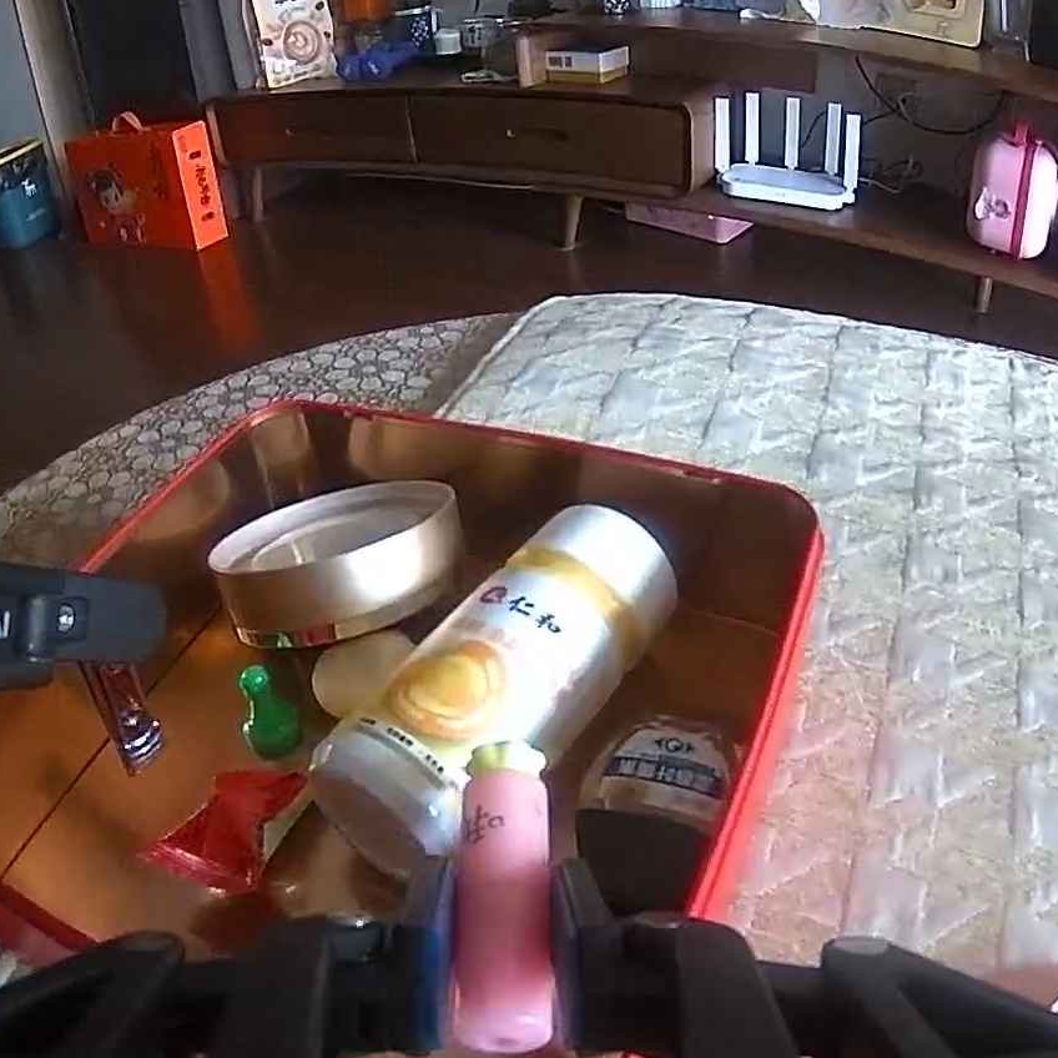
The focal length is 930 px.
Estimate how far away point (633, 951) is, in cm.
9.7
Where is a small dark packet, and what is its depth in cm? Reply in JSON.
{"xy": [670, 772], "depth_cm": 21.8}
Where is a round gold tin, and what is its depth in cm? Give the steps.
Pixel: (339, 579)
Endpoints: (224, 602), (461, 526)
Size in pixels = sqrt((461 - 224)^2 + (602 - 526)^2) = 249 px
Physical size: about 7.0 cm
Distance = focal length * physical size / size in pixels = 930 * 7.0 / 249 = 26.1 cm
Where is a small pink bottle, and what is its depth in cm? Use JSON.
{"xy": [504, 910], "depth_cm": 12.0}
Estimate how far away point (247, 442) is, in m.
0.281
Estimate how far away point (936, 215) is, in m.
1.347
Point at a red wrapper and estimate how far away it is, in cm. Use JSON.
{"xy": [227, 829], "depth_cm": 21.2}
